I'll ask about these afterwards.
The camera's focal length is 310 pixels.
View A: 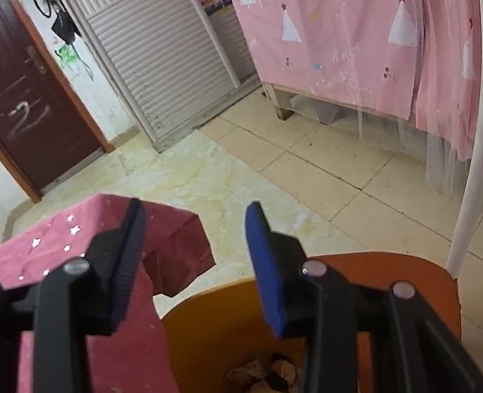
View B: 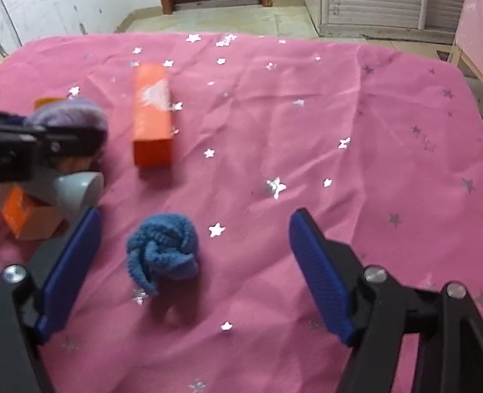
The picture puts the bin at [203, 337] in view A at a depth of 37.4 centimeters.
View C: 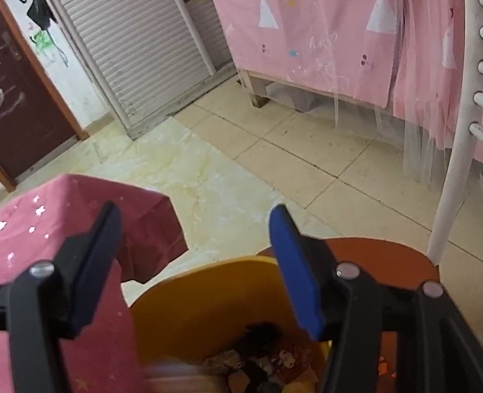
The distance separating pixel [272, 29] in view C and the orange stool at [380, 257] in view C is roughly 107.5 centimeters.
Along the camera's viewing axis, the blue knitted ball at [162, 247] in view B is 12.8 centimeters out.
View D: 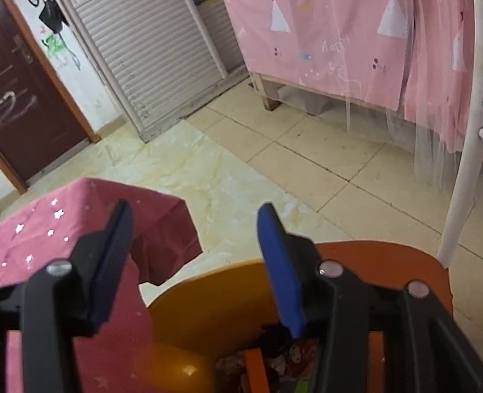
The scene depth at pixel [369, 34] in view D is 88.5 centimeters.
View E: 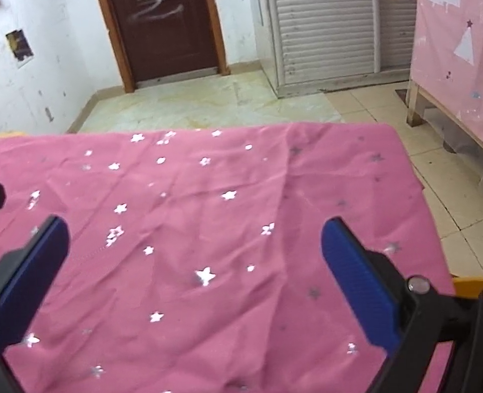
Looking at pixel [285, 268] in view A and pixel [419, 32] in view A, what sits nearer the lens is pixel [285, 268] in view A.
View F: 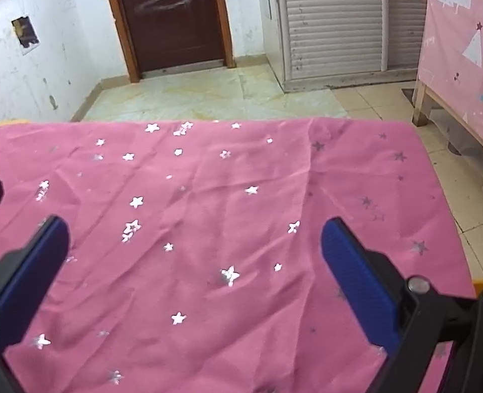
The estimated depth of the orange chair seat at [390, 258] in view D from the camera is 48.6 centimeters.
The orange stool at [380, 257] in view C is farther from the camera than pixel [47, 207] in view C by 19.4 centimeters.
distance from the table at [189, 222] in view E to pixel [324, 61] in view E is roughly 191.5 centimeters
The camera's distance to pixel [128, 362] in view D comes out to 22.0 centimeters.
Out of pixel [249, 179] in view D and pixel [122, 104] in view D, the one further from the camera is pixel [122, 104] in view D.
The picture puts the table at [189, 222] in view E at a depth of 23.5 centimeters.
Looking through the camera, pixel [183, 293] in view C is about 33.5 centimeters away.
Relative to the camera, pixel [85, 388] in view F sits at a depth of 13.3 centimeters.
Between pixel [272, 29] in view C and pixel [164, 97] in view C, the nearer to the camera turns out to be pixel [272, 29] in view C.
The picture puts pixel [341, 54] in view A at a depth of 107.1 centimeters.
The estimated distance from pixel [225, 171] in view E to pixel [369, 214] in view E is 12.9 centimeters.
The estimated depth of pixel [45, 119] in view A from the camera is 211.1 centimeters.
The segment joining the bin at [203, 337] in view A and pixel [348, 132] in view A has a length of 130.1 centimeters.
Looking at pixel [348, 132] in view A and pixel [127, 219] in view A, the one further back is pixel [348, 132] in view A.
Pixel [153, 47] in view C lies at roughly 176.4 centimeters from the camera.
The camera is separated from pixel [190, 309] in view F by 17.5 centimeters.
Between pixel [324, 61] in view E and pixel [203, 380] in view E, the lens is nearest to pixel [203, 380] in view E.
